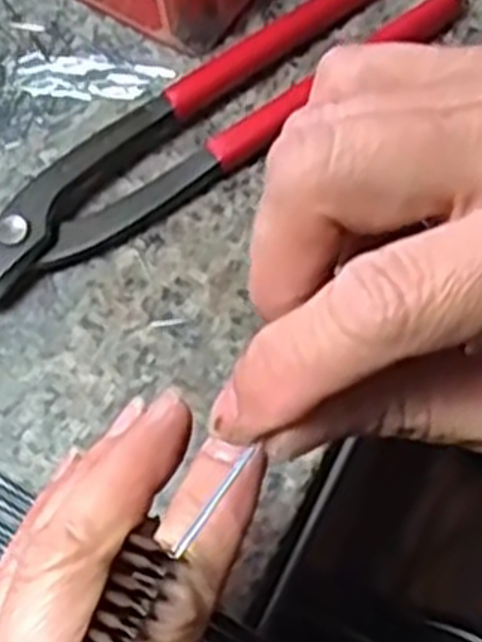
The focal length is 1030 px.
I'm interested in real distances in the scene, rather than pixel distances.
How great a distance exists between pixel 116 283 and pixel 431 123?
17.7 centimetres

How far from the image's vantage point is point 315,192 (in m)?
0.175

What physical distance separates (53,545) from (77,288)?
0.147m

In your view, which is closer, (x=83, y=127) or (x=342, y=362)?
(x=342, y=362)

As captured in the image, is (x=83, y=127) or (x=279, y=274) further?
(x=83, y=127)

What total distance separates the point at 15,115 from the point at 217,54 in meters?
0.075

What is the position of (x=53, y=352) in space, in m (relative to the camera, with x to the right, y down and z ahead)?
(-0.060, 0.010, 0.329)

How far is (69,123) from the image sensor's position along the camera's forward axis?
365 millimetres

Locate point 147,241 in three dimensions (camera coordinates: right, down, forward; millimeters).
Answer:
(-31, -26, 343)

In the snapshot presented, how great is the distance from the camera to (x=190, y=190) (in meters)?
0.346

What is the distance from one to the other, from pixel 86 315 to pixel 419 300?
0.603ft

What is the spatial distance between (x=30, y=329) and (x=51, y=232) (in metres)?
0.032

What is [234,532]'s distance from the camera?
203 mm

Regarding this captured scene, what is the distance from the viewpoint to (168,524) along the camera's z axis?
8.01 inches

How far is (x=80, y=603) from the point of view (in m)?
0.197

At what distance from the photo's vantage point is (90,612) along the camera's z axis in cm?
19.7

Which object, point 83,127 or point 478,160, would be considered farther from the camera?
point 83,127

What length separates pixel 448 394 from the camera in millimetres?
193

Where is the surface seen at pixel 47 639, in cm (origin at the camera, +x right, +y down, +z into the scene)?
(-3.7, 6.1, 19.4)

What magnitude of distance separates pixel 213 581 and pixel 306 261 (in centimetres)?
6.5

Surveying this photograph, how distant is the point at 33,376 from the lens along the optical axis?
0.326 m
